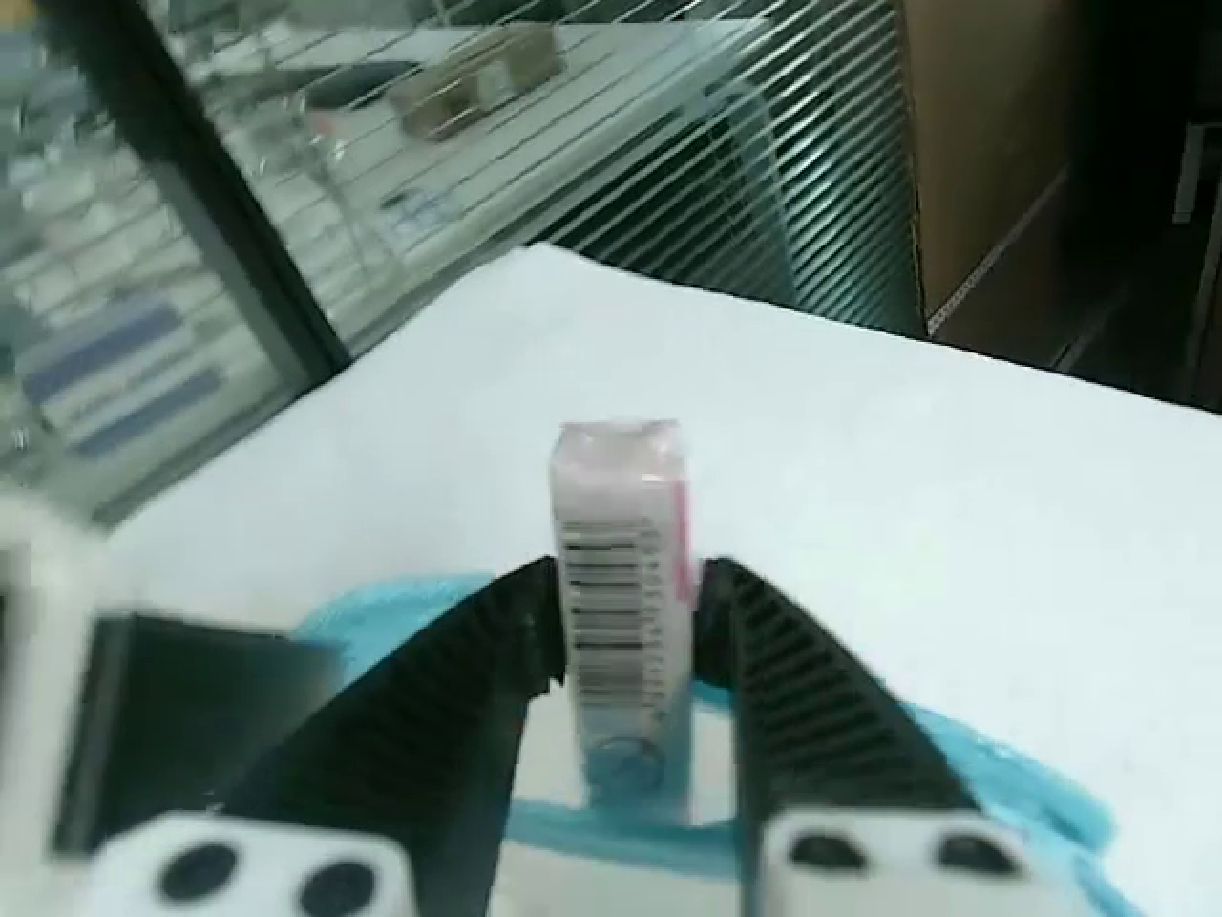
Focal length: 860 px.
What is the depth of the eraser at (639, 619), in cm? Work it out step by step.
True size ≈ 1.9 cm
Opposite edges: (563, 627), (692, 615)
Apparent size = √((692 - 563)² + (627 - 615)²) = 130 px
Depth = focal length × true size / apparent size = 860 × 1.9 / 130 = 12.6 cm
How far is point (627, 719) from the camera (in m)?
0.136
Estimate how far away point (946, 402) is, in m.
0.412
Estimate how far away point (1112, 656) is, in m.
0.307
